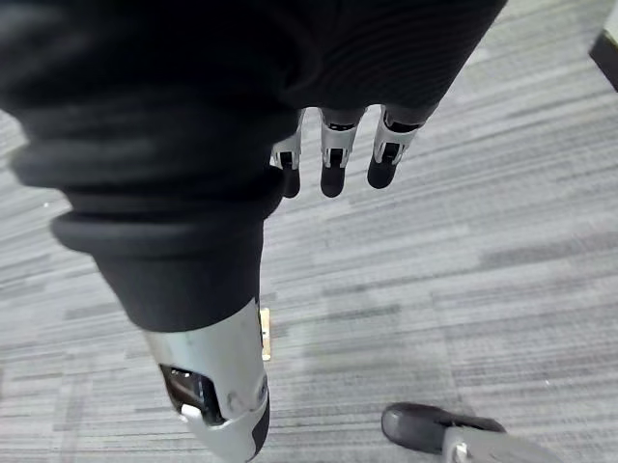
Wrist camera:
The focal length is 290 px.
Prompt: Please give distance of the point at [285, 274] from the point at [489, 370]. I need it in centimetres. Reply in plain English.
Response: A straight line from the point at [285, 274] to the point at [489, 370] would be 44.0 cm long.

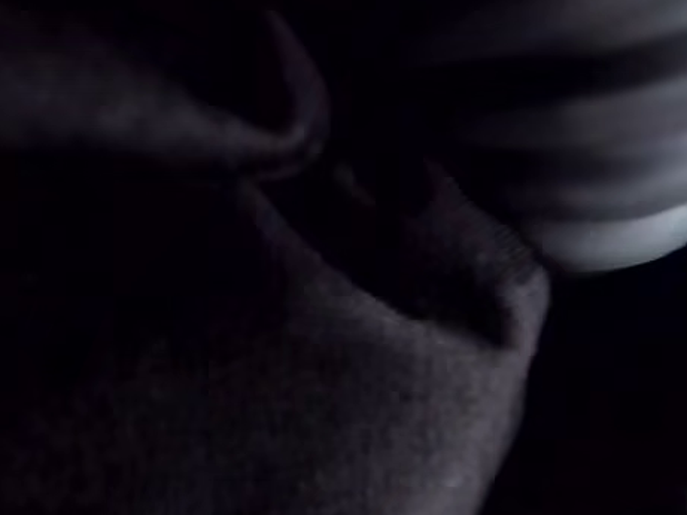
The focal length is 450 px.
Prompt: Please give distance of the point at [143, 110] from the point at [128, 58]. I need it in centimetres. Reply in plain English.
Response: A straight line from the point at [143, 110] to the point at [128, 58] would be 0.7 cm long.

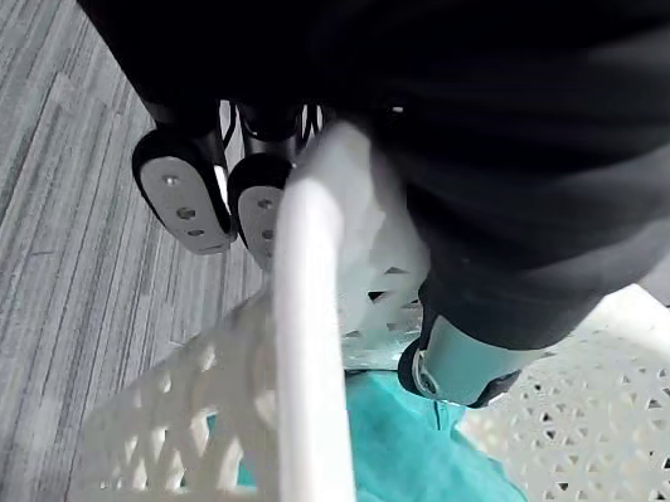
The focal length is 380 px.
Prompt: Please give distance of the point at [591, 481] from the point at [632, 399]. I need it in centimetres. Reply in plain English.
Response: A straight line from the point at [591, 481] to the point at [632, 399] would be 5.0 cm long.

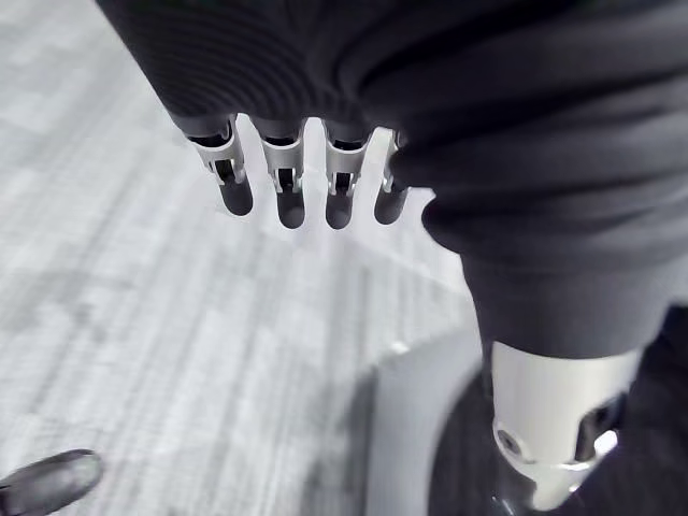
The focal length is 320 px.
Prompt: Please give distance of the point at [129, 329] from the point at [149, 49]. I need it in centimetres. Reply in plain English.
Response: A straight line from the point at [129, 329] to the point at [149, 49] would be 60.4 cm long.

